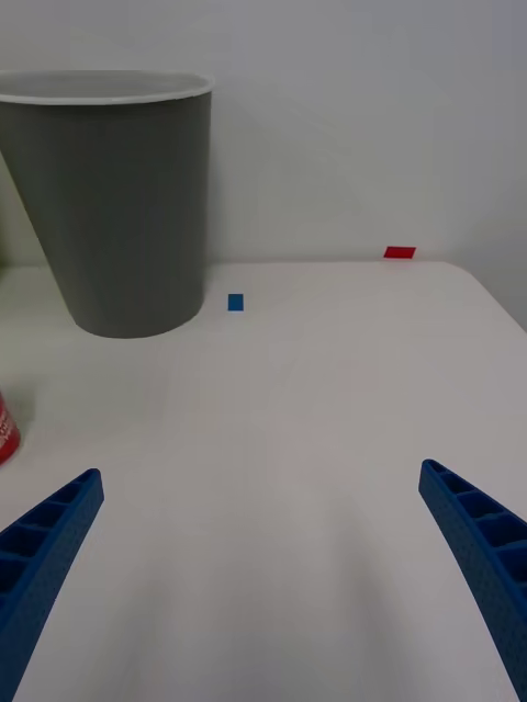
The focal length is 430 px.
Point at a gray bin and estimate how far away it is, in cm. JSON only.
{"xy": [115, 191], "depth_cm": 35.7}
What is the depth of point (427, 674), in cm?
23.5
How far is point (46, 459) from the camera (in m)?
0.339
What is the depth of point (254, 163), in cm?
53.4
